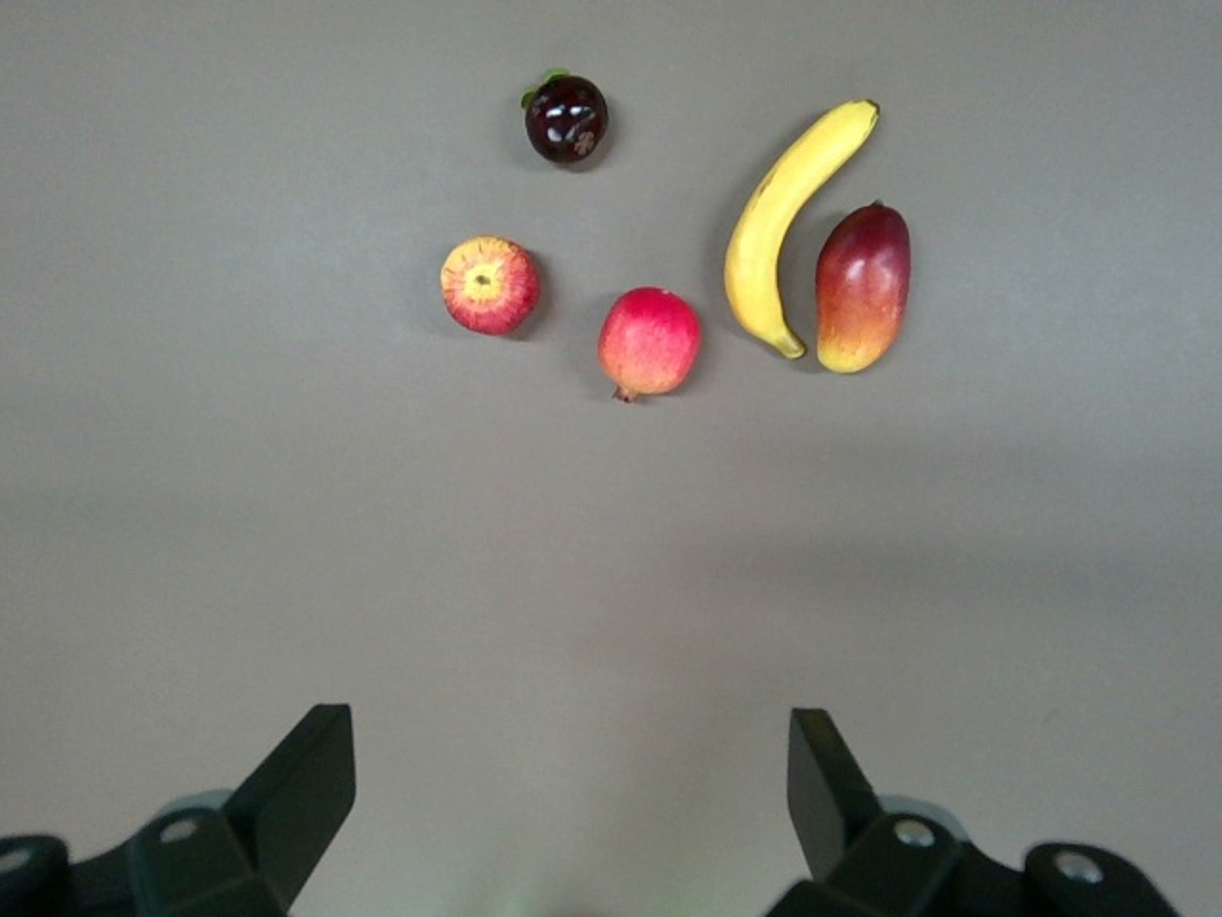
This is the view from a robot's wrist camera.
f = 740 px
Can I get the width of the apple near <489, 277>? Answer in a sentence.
=> The apple near <489, 277> is roughly 2.8in across.
Camera-to-banana range? Answer in a sentence.
=> The camera is separated from the banana by 20.7in.
